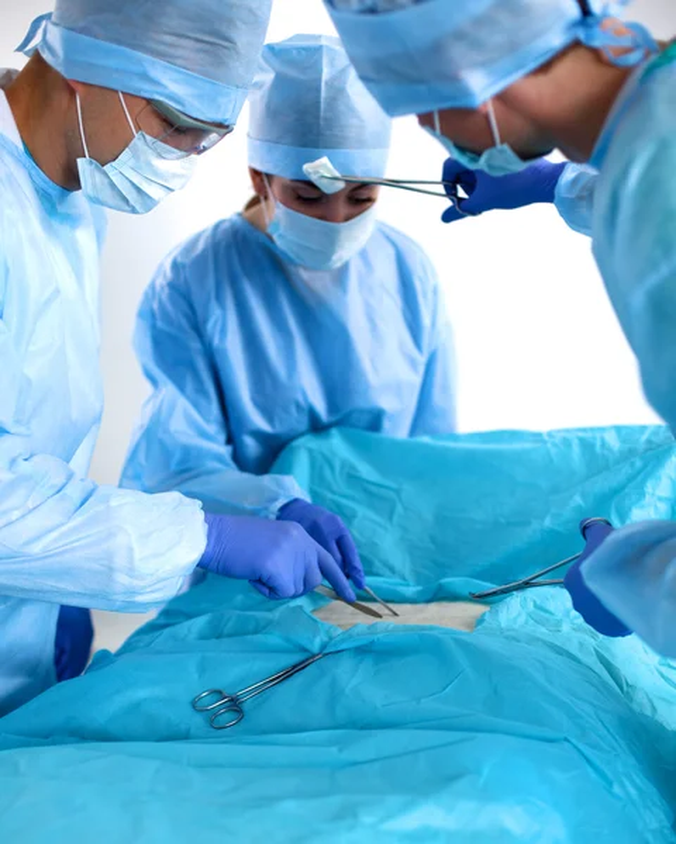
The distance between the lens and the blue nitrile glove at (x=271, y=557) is 1.52 m.
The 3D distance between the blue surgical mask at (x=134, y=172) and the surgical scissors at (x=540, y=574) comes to 0.59 m.
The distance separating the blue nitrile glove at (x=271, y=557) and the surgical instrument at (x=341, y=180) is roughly 0.49 m.
